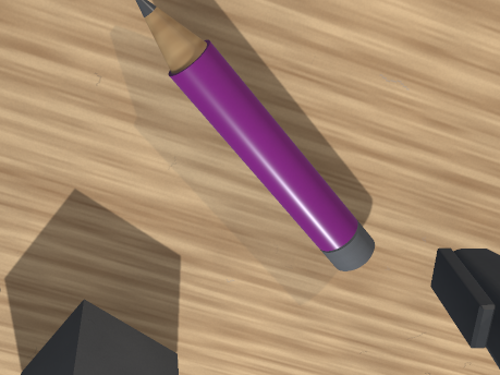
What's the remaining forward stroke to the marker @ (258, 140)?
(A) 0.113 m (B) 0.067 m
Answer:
(A) 0.113 m
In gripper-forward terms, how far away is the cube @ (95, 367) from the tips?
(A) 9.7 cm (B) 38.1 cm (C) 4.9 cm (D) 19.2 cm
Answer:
(A) 9.7 cm
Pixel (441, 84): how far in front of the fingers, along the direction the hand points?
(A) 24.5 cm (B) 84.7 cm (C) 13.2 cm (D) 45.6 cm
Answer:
(C) 13.2 cm
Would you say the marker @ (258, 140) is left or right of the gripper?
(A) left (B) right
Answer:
(B) right
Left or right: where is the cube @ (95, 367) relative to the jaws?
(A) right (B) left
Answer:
(B) left
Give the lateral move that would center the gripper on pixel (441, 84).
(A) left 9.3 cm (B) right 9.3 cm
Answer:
(B) right 9.3 cm
